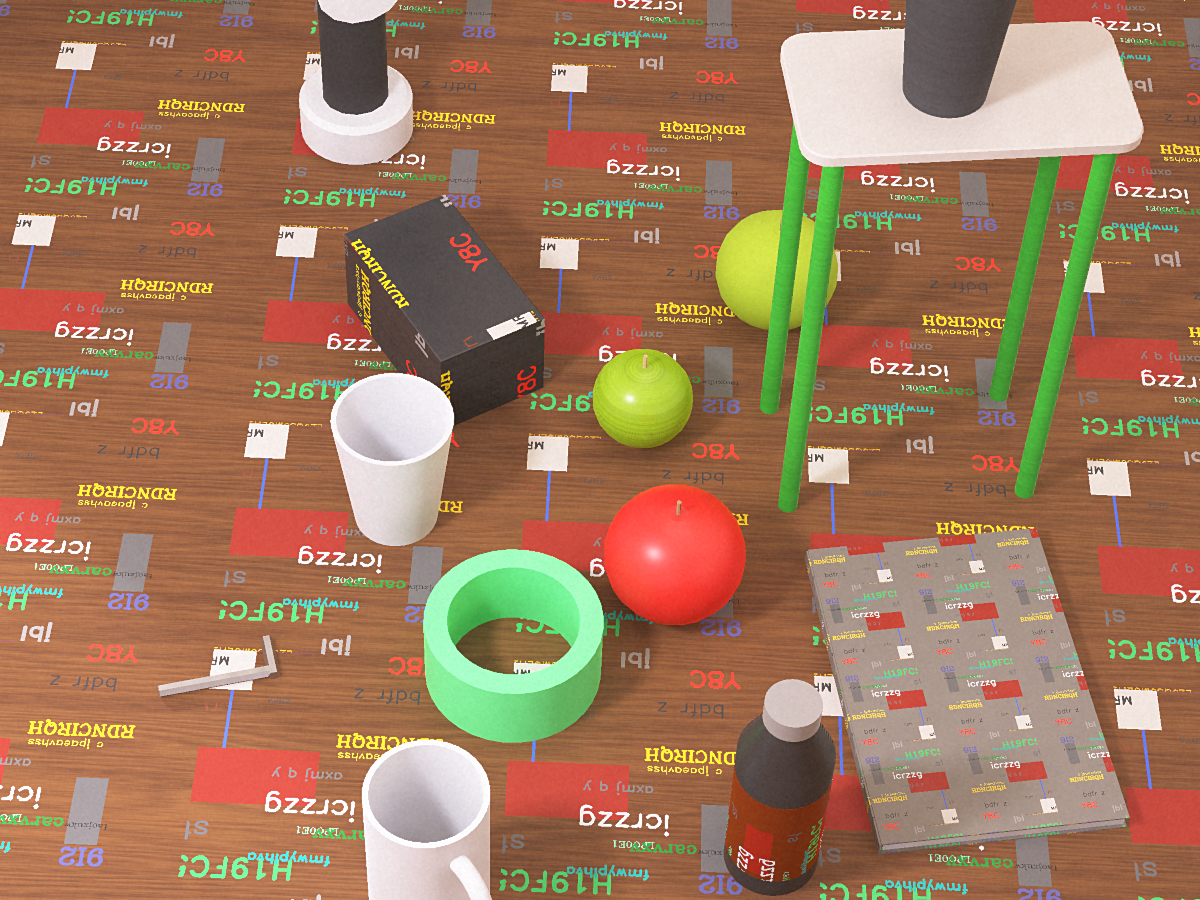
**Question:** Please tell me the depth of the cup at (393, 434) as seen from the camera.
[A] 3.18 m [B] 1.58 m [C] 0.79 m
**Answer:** B

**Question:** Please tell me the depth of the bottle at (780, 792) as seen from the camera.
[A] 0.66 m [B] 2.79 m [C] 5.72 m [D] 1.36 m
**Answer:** D

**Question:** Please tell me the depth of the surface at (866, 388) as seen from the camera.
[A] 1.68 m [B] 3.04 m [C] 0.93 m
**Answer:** A

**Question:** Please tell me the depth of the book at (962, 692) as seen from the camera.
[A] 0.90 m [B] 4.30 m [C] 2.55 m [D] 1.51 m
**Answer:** D

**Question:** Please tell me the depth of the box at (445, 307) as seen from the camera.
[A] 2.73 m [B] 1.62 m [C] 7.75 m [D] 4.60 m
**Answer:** B

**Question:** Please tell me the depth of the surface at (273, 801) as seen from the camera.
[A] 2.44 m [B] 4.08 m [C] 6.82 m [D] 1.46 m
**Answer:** D

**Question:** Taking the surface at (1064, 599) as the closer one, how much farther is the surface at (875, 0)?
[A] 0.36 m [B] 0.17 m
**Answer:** A

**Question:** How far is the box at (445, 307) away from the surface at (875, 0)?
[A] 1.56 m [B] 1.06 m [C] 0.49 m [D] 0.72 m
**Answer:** C

